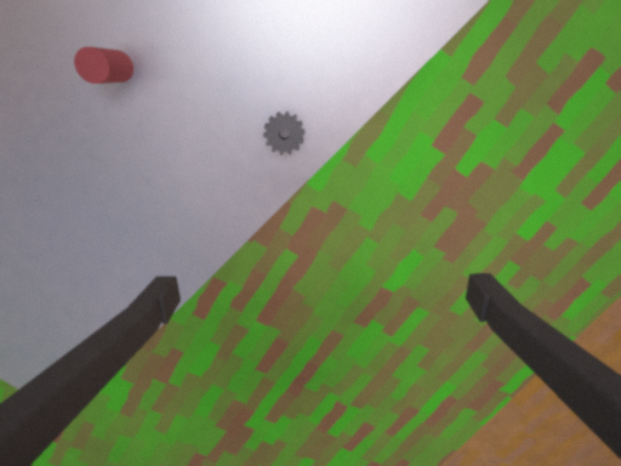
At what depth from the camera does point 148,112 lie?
284mm

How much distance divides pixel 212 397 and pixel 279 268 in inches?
6.48

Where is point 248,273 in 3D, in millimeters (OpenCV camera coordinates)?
(-55, 36, 338)

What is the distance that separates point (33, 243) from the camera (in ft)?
1.060

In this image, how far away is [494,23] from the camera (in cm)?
26.6

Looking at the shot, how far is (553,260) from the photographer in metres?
0.337

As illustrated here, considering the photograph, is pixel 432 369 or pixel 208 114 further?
pixel 432 369

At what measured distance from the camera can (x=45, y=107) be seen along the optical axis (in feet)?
0.924

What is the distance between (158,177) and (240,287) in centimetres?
11.6

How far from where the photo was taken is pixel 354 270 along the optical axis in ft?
1.110

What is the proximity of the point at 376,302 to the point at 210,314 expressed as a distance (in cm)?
15.3

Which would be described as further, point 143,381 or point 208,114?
point 143,381

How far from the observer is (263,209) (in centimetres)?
31.4

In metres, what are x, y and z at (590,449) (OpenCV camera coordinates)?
(1.148, 0.889, 1.580)

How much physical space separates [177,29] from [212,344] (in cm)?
26.6

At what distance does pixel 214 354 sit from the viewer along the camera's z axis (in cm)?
37.2

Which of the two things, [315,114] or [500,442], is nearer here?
[315,114]
